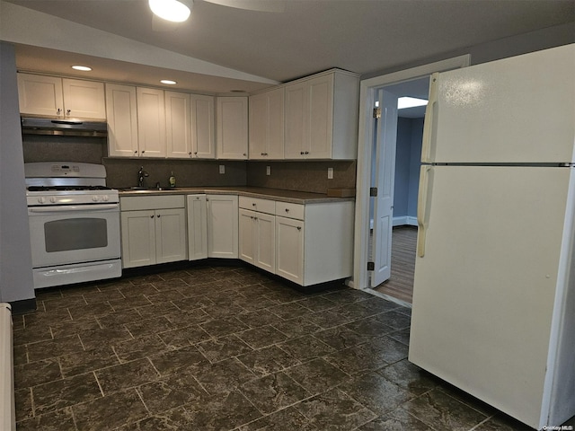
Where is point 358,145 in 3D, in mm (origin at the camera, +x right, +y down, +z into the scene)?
(703, -686, 3619)

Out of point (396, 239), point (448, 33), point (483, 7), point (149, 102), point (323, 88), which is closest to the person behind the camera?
point (483, 7)

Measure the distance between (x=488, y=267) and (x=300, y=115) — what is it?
8.25 feet

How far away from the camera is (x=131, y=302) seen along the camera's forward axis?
3.34 meters

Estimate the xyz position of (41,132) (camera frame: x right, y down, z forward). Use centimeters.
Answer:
(-250, -85, 374)

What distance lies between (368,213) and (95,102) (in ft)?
10.3

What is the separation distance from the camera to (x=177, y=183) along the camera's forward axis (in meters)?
4.86

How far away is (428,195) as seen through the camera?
2.06 m

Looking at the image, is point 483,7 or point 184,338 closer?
point 483,7

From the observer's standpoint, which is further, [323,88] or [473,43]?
[323,88]

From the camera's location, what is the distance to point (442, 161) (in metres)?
1.99

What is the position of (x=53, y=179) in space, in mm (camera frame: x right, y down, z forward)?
(-2480, -386, 3895)

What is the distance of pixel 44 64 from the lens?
3.38 m

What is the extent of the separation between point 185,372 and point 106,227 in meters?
2.15

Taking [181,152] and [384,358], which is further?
[181,152]

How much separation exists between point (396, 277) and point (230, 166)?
2705mm

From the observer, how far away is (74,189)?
3.70 metres

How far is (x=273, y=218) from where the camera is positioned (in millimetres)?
3805

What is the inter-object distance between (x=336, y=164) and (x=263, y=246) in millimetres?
1173

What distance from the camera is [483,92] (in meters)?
1.80

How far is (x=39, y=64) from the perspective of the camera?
3.38 metres

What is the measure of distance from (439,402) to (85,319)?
264cm

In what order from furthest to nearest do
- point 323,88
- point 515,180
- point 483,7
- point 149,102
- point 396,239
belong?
point 396,239, point 149,102, point 323,88, point 483,7, point 515,180
